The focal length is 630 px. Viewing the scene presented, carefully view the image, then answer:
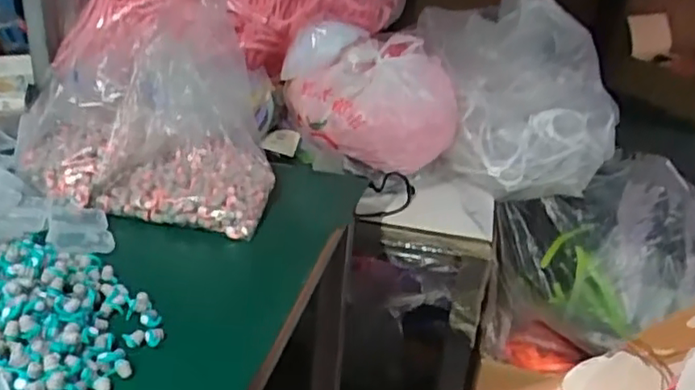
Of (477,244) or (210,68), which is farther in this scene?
(477,244)

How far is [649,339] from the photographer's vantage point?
307 mm

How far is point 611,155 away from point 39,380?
0.890 meters

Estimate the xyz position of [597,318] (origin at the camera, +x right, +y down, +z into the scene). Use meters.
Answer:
(0.380, 0.188, 0.963)

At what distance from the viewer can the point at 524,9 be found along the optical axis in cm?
97.6

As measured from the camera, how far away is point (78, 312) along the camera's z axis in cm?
50.5

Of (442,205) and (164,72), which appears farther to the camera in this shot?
(442,205)

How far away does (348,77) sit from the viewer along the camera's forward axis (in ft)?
2.938

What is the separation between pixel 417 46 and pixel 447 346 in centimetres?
47.2

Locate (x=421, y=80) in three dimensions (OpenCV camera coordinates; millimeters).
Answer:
(115, -179, 990)

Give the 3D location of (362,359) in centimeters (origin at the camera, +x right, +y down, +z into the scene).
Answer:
(4.0, 44.3, 170.2)

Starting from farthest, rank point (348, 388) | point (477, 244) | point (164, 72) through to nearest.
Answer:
point (348, 388) → point (477, 244) → point (164, 72)

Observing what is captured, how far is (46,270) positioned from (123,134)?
0.233 metres

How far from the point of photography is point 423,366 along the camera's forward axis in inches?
70.61

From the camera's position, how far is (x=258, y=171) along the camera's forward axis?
0.759 meters

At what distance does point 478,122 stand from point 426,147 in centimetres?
11.9

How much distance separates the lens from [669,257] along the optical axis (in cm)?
93.4

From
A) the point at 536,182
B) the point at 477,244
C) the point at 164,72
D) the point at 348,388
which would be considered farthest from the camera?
the point at 348,388

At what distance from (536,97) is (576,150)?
0.335ft

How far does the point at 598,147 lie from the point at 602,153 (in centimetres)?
1.8

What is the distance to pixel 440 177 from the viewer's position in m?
1.022

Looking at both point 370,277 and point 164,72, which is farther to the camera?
point 370,277

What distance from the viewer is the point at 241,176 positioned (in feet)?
2.428
